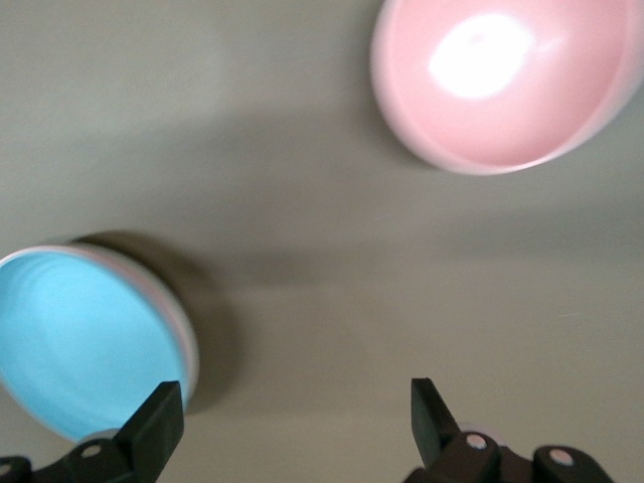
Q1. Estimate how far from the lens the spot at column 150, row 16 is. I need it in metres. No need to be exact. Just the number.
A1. 0.28

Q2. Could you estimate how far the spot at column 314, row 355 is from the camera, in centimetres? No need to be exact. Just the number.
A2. 36

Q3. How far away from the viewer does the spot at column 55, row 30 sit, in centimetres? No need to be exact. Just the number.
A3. 30

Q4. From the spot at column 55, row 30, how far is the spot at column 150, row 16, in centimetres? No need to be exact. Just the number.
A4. 8

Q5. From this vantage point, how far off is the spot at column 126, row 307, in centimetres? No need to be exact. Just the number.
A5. 34

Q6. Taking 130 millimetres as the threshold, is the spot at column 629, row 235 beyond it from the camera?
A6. Yes.

